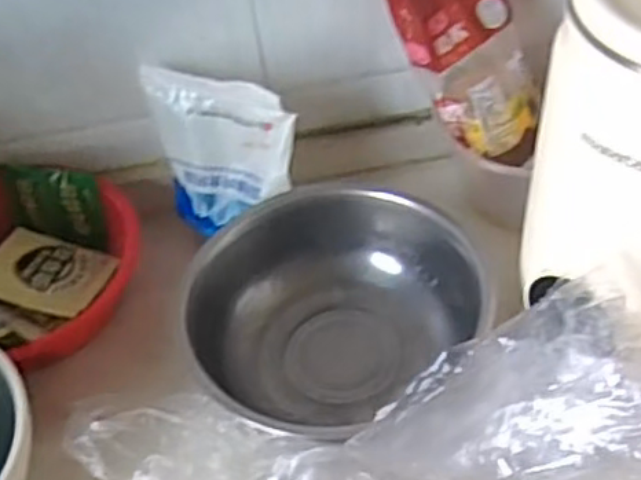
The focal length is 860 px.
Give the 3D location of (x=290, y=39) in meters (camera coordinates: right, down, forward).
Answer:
(-0.021, -0.148, 0.638)

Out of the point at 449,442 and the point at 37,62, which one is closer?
the point at 449,442

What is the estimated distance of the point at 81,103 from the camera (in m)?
0.653

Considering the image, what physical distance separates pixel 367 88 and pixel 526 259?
212 millimetres

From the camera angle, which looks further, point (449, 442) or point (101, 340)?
point (101, 340)

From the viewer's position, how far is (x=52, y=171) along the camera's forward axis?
662mm

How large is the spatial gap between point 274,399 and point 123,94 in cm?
25.4

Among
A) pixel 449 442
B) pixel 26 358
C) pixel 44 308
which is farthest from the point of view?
pixel 44 308

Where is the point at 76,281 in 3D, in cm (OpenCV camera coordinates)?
(-17.4, 3.0, 63.8)

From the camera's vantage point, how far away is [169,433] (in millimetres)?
517

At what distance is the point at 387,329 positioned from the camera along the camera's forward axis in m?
0.606

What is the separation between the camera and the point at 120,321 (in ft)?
2.083

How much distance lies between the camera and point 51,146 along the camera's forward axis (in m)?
0.671

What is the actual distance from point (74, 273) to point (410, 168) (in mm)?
280

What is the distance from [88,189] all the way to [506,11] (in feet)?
1.086

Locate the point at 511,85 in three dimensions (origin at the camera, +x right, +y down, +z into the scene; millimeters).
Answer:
(137, -111, 608)

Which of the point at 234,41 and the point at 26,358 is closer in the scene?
the point at 26,358

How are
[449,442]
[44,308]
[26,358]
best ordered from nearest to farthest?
[449,442]
[26,358]
[44,308]

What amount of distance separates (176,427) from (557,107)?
0.945ft

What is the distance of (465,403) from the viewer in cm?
48.9

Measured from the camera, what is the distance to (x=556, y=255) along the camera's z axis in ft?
1.656

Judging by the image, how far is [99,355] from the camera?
0.622 meters

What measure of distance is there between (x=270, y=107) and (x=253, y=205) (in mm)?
72
